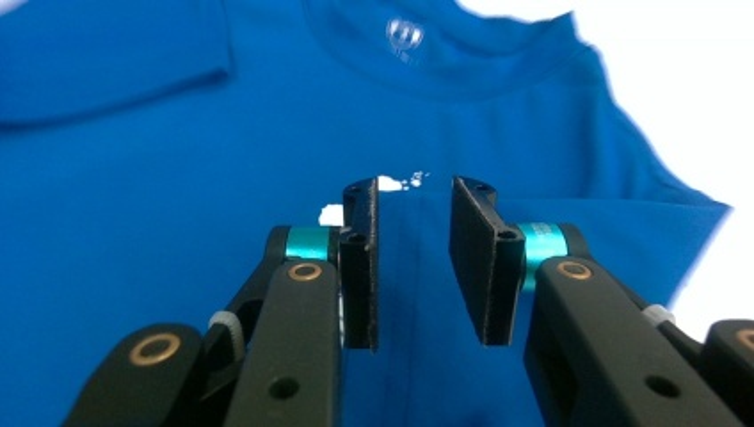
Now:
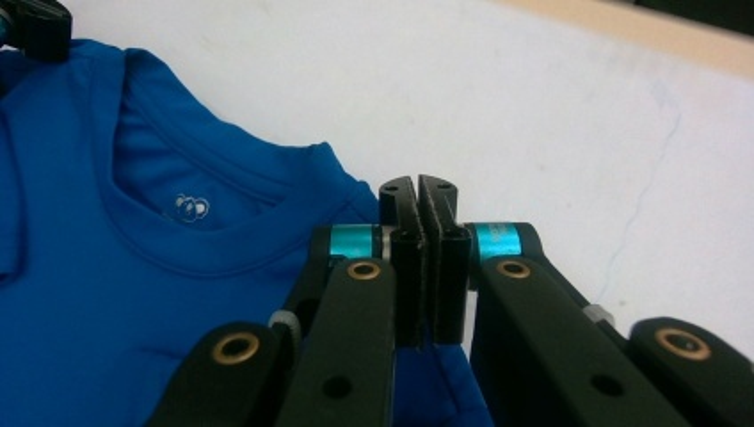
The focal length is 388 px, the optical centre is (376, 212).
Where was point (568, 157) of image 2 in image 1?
out of view
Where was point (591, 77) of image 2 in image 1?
out of view
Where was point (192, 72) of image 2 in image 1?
out of view
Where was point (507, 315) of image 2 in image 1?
on the gripper
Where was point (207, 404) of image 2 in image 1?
on the gripper
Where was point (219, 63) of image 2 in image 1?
out of view
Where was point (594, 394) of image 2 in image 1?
on the gripper
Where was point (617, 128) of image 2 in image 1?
out of view
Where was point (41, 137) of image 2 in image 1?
out of view
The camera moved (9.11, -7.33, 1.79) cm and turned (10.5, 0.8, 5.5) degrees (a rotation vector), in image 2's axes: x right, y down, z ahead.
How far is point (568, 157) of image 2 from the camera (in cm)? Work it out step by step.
Same point in image 1: out of view, so can't triangulate
Depth by eye ≈ 19.0 cm
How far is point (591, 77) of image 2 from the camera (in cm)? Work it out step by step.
Same point in image 1: out of view, so can't triangulate
Depth by eye ≈ 22.1 cm
